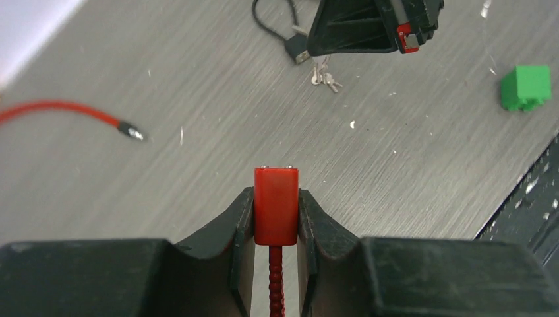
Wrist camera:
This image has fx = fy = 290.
which is deeper point column 289, row 114 or point column 99, row 63
Tell me briefly.

Looks like point column 99, row 63.

Is point column 51, row 196 farther from the camera than point column 542, row 158, or is it the other way around? Tell me briefly.

point column 51, row 196

Depth reading at point column 318, row 134 in centimeters? Tell me briefly.

It's 37.7 centimeters away.

